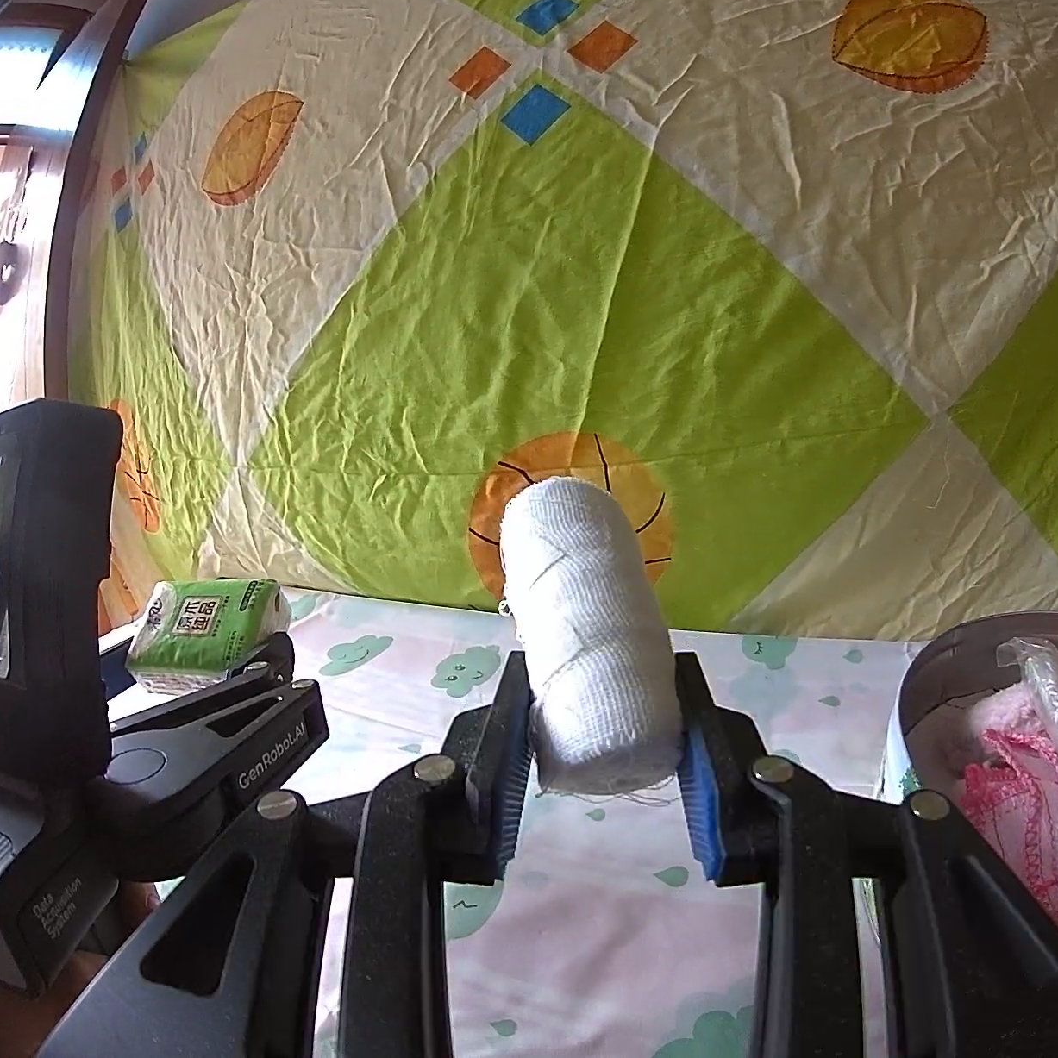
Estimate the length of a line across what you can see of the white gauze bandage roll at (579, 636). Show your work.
Physical size ~ 3.0 cm
Opposite edges: (524, 647), (662, 621)
Size in pixels = sqrt((662 - 524)**2 + (647 - 621)**2) = 140 px
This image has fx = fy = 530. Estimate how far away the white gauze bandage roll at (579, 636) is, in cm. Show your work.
Distance = focal length * physical size / size in pixels = 530 * 3.0 / 140 = 11.4 cm
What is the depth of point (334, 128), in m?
0.30
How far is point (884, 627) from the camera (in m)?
0.36
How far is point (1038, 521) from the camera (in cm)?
30.4
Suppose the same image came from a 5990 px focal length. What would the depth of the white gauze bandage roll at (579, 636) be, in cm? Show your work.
Distance = focal length * physical size / size in pixels = 5990 * 3.0 / 140 = 128.4 cm
